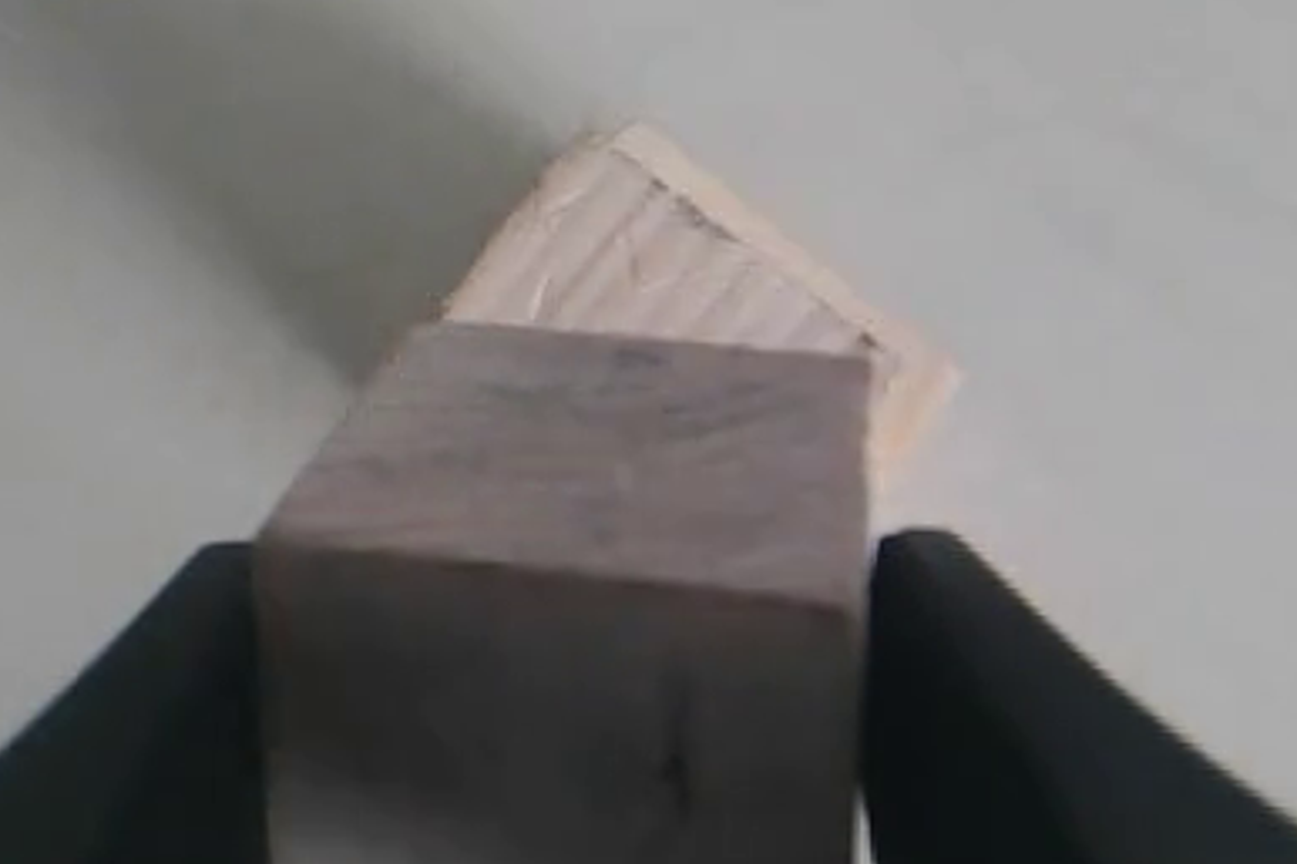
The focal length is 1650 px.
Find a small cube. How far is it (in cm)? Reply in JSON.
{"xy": [569, 734], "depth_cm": 10.0}
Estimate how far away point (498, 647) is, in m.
0.100
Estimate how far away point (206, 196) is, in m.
0.401
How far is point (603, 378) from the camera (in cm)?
12.6
